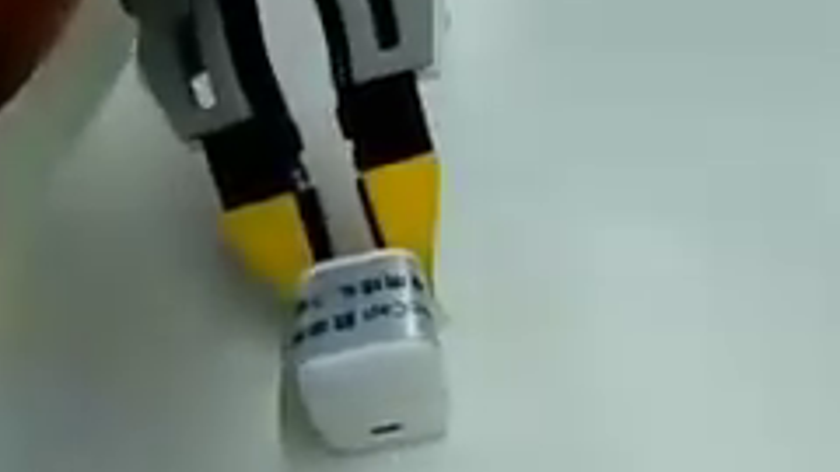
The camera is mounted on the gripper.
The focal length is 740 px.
**Question:** What would you say the width of the white charger adapter located at 362,340 is? Answer in cm. Just the number.
**Answer:** 3.4

**Question:** What depth does the camera see the white charger adapter located at 362,340 at? Answer in cm. Just the number.
**Answer:** 16.7

